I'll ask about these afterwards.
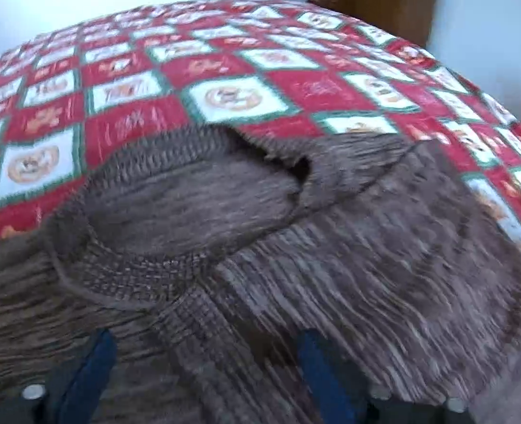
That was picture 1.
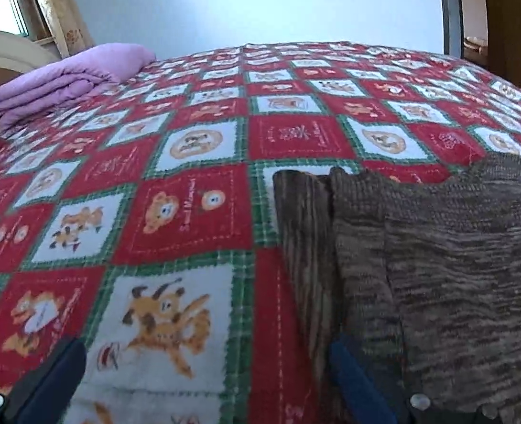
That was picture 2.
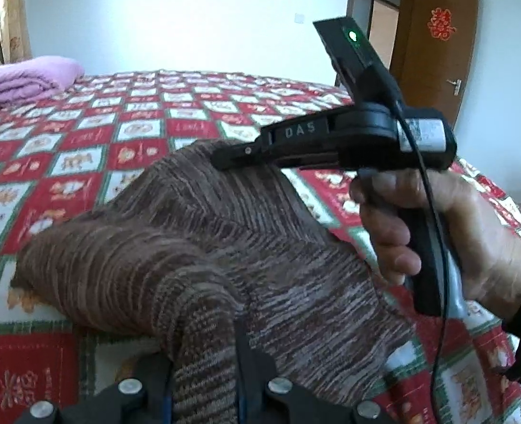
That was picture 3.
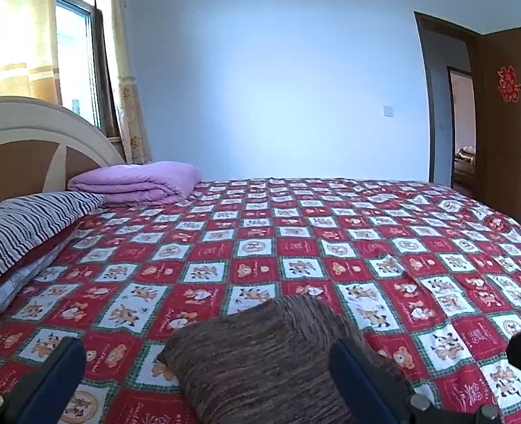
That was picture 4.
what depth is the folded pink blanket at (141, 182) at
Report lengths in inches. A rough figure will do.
About 43 inches
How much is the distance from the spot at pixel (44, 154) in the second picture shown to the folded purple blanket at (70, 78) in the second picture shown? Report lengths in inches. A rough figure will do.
About 17 inches
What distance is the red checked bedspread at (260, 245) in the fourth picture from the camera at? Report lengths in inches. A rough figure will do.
About 26 inches
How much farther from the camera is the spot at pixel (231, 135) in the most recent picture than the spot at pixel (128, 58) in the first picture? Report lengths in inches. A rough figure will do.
76 inches
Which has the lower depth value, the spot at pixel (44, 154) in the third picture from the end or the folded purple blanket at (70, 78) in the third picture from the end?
The spot at pixel (44, 154) in the third picture from the end
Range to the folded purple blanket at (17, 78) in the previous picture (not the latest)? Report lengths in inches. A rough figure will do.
About 26 inches
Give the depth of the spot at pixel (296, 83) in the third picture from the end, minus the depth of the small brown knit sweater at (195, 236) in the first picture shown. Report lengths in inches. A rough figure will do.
12 inches
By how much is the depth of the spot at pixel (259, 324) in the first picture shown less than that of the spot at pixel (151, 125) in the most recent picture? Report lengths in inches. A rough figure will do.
83 inches
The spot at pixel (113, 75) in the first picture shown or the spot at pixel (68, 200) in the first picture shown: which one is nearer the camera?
The spot at pixel (68, 200) in the first picture shown
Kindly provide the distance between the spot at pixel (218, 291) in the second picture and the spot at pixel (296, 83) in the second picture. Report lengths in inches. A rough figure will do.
About 16 inches
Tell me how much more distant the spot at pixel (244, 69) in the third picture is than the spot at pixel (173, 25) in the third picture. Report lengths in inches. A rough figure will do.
About 15 inches
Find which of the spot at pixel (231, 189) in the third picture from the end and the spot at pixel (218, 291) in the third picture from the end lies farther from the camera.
The spot at pixel (231, 189) in the third picture from the end
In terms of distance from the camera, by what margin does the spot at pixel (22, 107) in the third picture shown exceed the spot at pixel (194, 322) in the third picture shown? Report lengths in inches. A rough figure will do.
About 21 inches
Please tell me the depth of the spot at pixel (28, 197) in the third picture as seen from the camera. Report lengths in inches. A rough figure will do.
About 11 inches
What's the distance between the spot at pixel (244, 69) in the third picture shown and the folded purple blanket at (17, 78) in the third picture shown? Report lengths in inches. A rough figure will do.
About 69 inches
